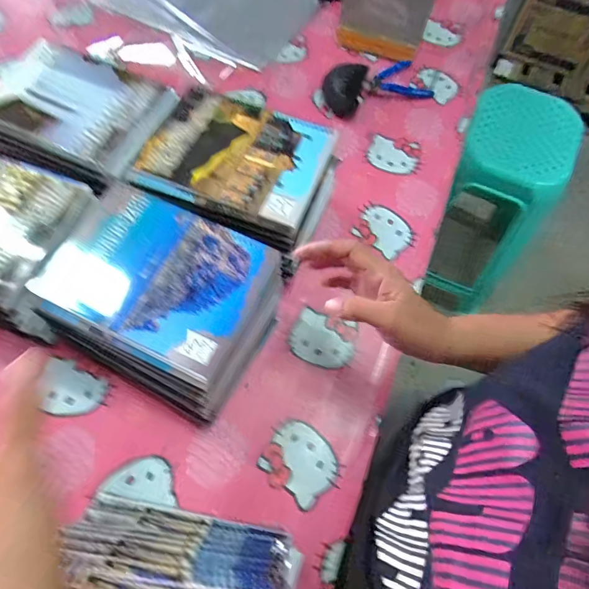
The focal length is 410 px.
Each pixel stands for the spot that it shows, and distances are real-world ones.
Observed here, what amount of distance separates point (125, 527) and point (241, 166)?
15.06 inches

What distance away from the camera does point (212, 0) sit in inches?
40.24

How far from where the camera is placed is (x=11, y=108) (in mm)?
488

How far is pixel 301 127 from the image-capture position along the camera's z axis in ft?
1.605

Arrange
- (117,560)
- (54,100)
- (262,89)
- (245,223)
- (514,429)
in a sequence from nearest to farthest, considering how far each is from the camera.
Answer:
(514,429)
(117,560)
(245,223)
(54,100)
(262,89)

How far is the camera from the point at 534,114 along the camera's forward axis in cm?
107.4

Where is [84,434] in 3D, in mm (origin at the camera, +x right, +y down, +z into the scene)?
(-231, 155, 450)

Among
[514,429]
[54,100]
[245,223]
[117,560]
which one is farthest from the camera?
[54,100]

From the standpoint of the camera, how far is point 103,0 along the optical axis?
767mm

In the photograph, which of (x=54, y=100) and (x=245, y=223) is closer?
(x=245, y=223)

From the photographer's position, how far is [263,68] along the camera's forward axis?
698 millimetres

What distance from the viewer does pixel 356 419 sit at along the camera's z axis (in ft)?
1.524

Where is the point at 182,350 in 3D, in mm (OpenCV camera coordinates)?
(-102, 51, 371)

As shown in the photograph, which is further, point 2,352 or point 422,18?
point 422,18

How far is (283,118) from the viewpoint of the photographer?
1.604ft

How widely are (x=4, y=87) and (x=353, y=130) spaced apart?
0.466 m

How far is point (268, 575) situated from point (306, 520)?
0.093 metres

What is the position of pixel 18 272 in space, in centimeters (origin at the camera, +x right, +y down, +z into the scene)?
(-26.9, -2.2, 39.9)

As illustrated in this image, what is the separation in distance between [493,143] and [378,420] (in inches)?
34.31

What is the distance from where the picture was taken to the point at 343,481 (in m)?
0.434

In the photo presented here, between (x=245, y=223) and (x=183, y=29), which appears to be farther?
(x=183, y=29)

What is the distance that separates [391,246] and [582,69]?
1.767 m

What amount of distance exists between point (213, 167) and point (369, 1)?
456 millimetres
